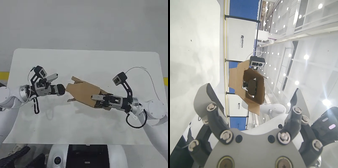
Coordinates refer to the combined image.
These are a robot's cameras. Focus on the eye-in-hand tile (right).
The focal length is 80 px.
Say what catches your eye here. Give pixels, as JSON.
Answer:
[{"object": "carton", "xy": [239, 76]}]

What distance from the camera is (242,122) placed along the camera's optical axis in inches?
150.04

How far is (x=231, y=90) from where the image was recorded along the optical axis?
352.8 centimetres

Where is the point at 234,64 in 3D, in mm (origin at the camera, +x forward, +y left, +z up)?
(2976, 736, 773)

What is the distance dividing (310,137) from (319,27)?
5546 millimetres

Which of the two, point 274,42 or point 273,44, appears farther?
point 273,44

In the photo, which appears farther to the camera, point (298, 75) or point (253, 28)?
point (298, 75)

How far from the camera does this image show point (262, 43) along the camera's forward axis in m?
7.85

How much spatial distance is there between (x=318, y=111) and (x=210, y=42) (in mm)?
5208

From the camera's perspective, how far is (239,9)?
234.9 cm

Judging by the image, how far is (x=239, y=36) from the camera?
2630 mm

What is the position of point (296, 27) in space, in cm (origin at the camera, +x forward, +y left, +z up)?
(495.6, -289.5, 390.7)

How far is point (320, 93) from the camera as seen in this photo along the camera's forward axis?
3.77 metres

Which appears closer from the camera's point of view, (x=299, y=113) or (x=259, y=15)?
(x=299, y=113)

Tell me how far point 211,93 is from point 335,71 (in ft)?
16.56

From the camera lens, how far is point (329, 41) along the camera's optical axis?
3.48 m

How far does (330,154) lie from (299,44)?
249.60 inches

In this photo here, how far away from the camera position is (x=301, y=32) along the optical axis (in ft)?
14.16
